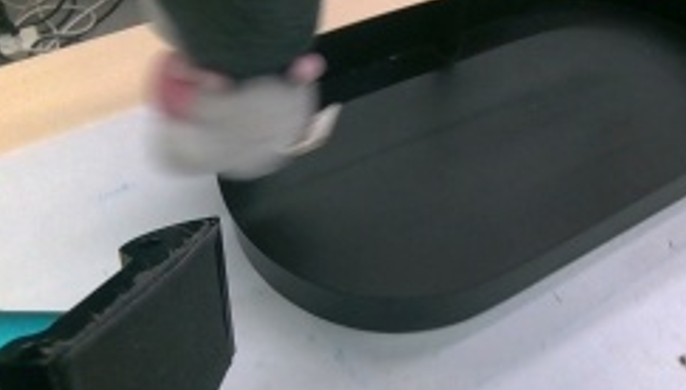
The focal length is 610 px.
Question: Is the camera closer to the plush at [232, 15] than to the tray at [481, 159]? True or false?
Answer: True.

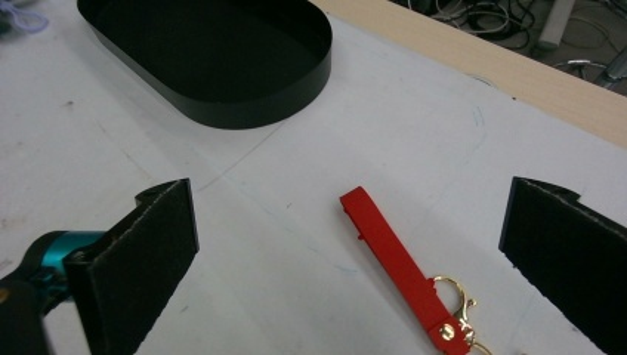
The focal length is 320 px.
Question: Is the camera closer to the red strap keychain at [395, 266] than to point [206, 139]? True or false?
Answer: True.

